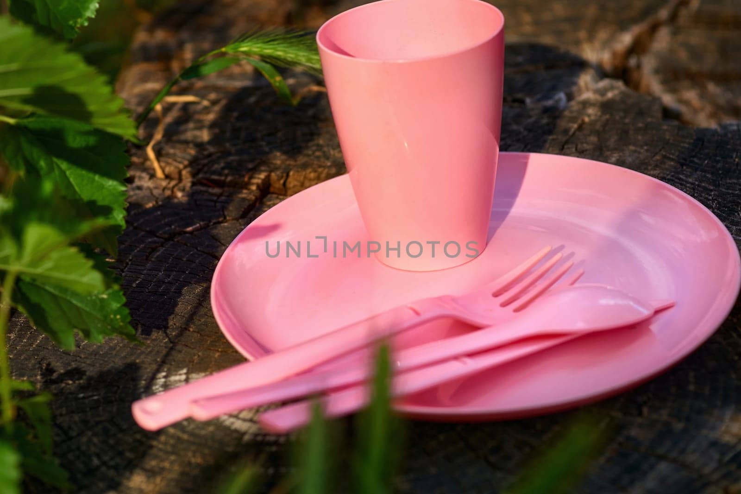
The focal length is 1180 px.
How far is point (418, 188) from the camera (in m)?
0.492
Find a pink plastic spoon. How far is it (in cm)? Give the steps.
Pixel: (428, 351)
Opposite edges: (194, 414), (628, 300)
Size in pixels = sqrt((628 - 194)^2 + (414 - 300)^2) = 449 px
True size ≈ 16.2 cm
Depth = focal length * true size / size in pixels = 1180 * 16.2 / 449 = 42.6 cm
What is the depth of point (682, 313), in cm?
45.6
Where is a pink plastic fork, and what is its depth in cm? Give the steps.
Pixel: (354, 338)
Opposite edges: (132, 412), (570, 264)
Size in pixels = sqrt((570 - 132)^2 + (412 - 264)^2) = 462 px
True size ≈ 17.1 cm
Depth = focal length * true size / size in pixels = 1180 * 17.1 / 462 = 43.7 cm
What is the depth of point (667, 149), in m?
0.628
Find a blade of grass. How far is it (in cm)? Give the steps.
Pixel: (256, 56)
Opposite edges: (136, 118), (316, 44)
Size in pixels = sqrt((316 - 136)^2 + (118 - 44)^2) = 195 px
True size ≈ 9.7 cm
Depth = focal length * true size / size in pixels = 1180 * 9.7 / 195 = 58.7 cm
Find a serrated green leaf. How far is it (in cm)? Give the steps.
Pixel: (73, 312)
Opposite edges: (14, 300), (133, 328)
Size in pixels = sqrt((133 - 14)^2 + (328 - 300)^2) = 122 px
True size ≈ 4.7 cm
Depth = focal length * true size / size in pixels = 1180 * 4.7 / 122 = 45.5 cm
